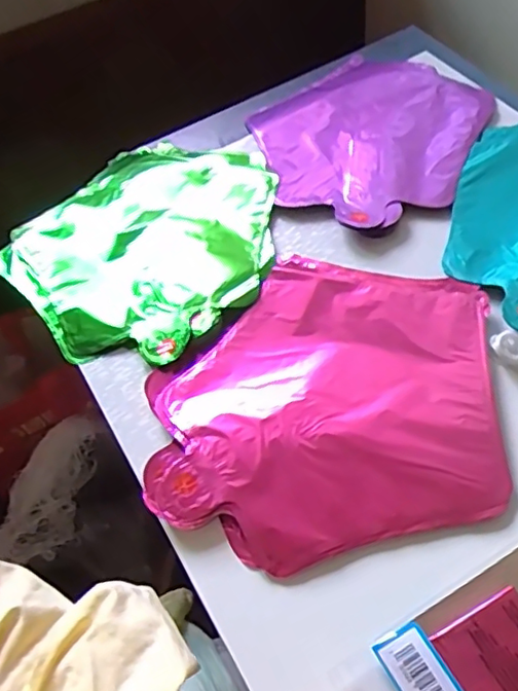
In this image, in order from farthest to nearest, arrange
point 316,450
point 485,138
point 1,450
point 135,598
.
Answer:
1. point 1,450
2. point 485,138
3. point 316,450
4. point 135,598

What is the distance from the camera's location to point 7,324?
3.596 feet

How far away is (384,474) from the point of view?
0.408 metres

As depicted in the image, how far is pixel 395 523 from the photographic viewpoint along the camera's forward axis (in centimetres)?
39.0

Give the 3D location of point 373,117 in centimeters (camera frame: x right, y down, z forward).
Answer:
(11.9, -23.6, 64.2)

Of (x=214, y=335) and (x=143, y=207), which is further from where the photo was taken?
(x=143, y=207)

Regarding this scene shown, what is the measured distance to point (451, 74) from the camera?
68.6 cm

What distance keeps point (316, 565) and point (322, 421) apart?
98mm

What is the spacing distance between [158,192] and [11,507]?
60.3cm

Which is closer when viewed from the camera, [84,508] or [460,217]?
[460,217]

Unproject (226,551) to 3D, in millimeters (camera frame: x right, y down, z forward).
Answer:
(-21, 135, 399)

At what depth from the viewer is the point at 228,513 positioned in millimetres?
408

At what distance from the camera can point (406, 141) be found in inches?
24.02

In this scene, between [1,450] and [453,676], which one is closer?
[453,676]

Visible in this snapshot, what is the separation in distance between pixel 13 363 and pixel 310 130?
2.452ft

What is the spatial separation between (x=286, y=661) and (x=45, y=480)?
68.4 centimetres

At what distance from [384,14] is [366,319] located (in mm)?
764

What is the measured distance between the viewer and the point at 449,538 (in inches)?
15.27

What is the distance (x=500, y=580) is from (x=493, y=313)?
202 millimetres

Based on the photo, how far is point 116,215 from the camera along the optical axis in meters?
0.601

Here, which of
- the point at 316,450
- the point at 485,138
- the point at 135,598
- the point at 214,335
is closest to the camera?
the point at 135,598

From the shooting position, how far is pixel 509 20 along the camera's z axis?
1198 mm

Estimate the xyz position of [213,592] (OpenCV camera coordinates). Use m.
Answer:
(-0.029, 0.159, 0.393)
